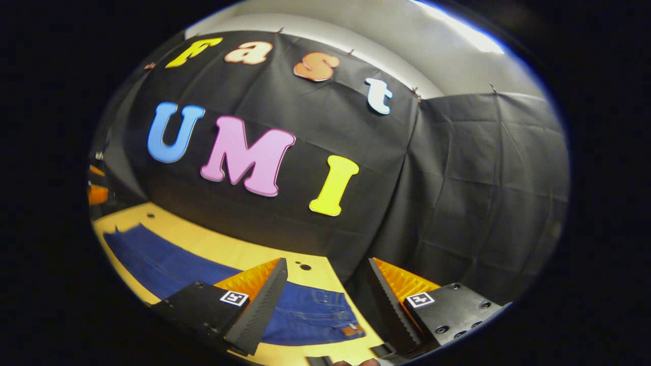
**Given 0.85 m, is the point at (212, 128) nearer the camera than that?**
Yes.

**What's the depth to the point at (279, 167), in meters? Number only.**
0.638

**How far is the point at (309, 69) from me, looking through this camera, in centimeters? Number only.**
60.2

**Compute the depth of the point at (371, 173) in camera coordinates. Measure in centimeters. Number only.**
78.4

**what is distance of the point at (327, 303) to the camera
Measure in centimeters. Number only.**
39.2

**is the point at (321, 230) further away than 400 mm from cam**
Yes.

